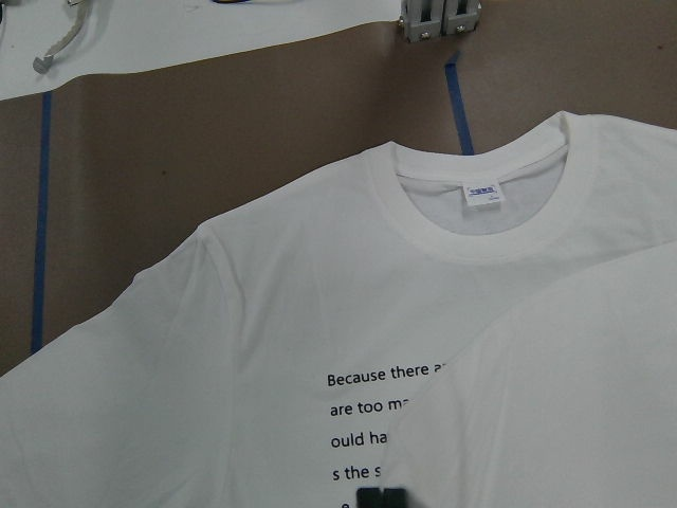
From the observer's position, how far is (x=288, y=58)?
1.563 ft

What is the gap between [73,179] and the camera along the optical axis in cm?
46.8

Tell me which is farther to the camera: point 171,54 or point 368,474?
point 171,54

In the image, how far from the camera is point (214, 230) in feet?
1.43

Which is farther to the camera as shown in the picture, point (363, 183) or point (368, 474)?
point (363, 183)

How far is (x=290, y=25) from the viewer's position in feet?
2.01

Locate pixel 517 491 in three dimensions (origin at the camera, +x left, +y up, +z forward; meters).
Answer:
(-0.117, -0.157, 0.321)

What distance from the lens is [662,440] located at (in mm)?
304

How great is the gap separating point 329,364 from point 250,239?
129 millimetres

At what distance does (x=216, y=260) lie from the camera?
1.401 feet

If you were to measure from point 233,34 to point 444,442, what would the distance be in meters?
0.54

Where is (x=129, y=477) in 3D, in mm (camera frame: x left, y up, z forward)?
(165, -177, 383)

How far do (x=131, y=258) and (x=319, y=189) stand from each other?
179 mm

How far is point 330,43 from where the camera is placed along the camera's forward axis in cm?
47.5

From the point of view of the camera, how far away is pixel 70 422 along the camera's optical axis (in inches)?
15.80

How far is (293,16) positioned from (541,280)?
449 millimetres

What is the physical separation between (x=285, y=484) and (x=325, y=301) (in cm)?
14.2

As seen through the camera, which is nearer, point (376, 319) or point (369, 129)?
point (376, 319)

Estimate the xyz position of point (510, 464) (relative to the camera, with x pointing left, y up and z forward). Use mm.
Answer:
(-114, -142, 327)

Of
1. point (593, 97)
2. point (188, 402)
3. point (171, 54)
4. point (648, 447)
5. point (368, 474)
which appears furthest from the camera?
point (171, 54)

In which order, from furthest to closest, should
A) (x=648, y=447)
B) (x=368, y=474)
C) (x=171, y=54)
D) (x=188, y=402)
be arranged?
(x=171, y=54)
(x=188, y=402)
(x=368, y=474)
(x=648, y=447)

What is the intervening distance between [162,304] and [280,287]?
4.11 inches

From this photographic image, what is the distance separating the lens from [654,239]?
388 millimetres
